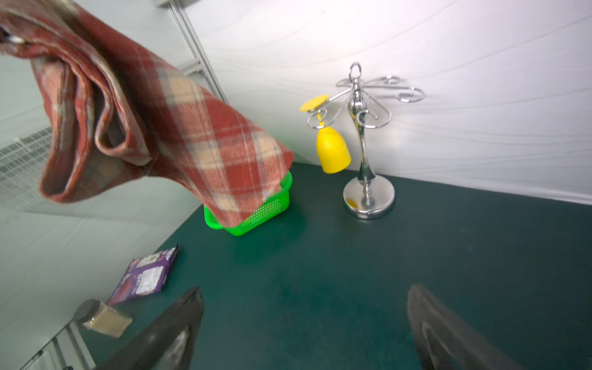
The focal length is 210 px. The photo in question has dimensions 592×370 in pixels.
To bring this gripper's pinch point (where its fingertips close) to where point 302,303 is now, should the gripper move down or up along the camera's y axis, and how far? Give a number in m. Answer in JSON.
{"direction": "down", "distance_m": 0.199}

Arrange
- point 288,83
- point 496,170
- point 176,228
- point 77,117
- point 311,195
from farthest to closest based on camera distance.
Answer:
point 176,228, point 311,195, point 288,83, point 496,170, point 77,117

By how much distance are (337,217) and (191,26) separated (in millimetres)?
743

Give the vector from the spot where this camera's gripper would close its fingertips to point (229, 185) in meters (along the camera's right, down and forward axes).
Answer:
(-0.105, -0.047, 0.222)

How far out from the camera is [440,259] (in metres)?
0.456

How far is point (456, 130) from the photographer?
489 millimetres

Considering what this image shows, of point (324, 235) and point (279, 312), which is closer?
point (279, 312)

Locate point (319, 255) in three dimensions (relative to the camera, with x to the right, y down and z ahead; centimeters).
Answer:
(5.6, 17.5, 53.5)

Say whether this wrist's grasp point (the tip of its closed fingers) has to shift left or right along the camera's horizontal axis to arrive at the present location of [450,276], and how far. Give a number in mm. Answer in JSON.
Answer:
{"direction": "right", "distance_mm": 314}

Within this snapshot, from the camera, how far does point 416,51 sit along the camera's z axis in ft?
1.410

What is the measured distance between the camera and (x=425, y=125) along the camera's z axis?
0.514m

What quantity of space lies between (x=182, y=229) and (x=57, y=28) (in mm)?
652

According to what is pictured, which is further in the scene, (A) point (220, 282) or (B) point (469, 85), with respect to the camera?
(A) point (220, 282)

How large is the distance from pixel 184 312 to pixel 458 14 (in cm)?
54.6

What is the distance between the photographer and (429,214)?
54.3cm

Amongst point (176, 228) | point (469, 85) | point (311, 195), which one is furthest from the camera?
point (176, 228)

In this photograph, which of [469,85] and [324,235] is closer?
[469,85]

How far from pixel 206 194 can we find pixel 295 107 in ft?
1.469

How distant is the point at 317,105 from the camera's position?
1.568 ft

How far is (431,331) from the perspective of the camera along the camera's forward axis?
0.080 metres

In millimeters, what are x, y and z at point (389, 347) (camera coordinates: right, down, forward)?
(163, 274, 369)

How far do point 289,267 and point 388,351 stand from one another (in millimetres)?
257

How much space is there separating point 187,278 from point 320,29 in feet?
2.303

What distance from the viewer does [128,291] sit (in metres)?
0.574

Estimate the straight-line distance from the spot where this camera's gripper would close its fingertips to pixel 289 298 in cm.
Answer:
42.8

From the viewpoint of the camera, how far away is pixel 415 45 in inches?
16.71

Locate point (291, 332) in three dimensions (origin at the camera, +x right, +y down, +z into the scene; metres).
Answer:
(-0.013, 0.285, 0.424)
